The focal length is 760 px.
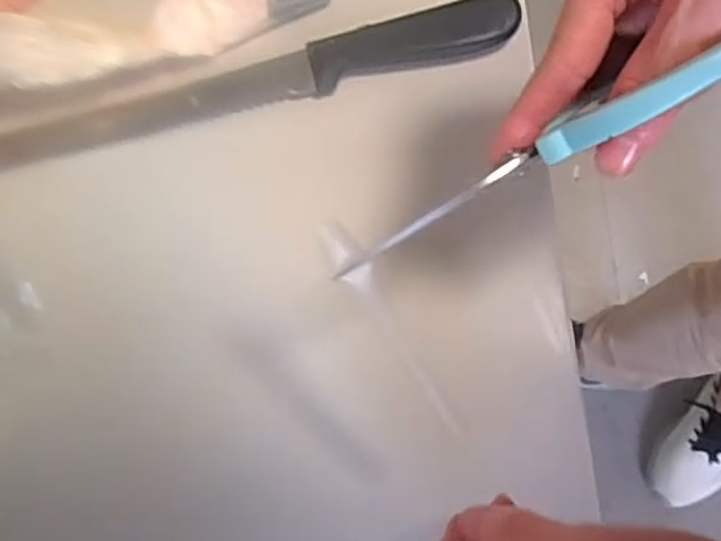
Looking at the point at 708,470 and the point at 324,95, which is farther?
the point at 708,470

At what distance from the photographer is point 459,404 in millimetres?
393

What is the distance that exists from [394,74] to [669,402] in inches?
33.26

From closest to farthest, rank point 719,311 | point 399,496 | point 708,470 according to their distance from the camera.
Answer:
point 399,496 < point 719,311 < point 708,470

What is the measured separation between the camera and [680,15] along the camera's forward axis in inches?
9.41

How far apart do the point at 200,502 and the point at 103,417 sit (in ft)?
0.215

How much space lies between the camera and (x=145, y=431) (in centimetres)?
39.2

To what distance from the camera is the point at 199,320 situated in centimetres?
40.1

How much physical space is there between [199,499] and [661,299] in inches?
25.88

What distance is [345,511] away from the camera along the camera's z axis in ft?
1.271

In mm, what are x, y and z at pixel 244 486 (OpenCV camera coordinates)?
(-59, 111, 392)

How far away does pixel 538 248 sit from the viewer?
404 mm

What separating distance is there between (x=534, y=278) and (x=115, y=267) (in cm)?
22.1

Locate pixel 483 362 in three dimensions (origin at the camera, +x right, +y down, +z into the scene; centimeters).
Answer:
(6.5, 4.9, 39.8)

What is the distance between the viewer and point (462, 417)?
0.390 metres

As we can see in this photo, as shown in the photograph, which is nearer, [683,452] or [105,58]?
[105,58]

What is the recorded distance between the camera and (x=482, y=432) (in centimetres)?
38.7

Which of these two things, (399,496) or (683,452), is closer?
(399,496)

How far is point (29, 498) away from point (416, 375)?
0.203 m

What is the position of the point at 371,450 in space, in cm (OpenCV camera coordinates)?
(0.6, 9.3, 39.1)

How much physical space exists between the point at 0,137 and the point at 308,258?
0.588 feet

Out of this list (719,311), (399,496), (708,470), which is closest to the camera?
(399,496)

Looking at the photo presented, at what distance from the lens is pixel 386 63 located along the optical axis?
422mm
